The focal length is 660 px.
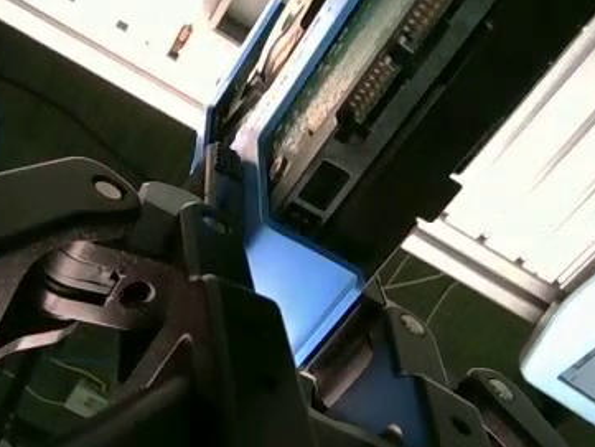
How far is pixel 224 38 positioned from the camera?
1.355ft

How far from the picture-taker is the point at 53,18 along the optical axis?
0.44m

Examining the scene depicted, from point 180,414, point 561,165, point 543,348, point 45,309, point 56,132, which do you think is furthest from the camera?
point 56,132

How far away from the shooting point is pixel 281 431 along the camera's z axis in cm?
7.7

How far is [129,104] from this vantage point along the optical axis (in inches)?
51.46

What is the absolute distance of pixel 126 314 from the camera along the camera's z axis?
0.11 metres

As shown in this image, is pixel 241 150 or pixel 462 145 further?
pixel 241 150

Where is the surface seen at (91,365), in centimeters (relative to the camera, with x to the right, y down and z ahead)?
(-50.6, 34.8, 154.5)

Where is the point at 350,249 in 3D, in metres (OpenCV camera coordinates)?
(0.010, 0.005, 0.135)

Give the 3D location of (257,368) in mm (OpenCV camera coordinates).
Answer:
(-5, 19, 85)

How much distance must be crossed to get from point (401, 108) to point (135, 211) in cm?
5.2

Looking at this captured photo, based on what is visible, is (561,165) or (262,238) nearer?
(262,238)

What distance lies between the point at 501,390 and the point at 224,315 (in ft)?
0.21

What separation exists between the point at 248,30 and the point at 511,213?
0.25 m

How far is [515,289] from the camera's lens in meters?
0.56

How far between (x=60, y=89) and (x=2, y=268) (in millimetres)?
1306

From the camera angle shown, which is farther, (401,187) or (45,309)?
(401,187)

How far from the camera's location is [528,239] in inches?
21.14

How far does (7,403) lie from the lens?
154.9 cm

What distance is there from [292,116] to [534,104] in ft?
1.24

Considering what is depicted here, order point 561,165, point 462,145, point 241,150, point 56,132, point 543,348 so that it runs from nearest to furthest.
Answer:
1. point 462,145
2. point 241,150
3. point 561,165
4. point 543,348
5. point 56,132

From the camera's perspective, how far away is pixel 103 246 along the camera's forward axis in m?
0.10
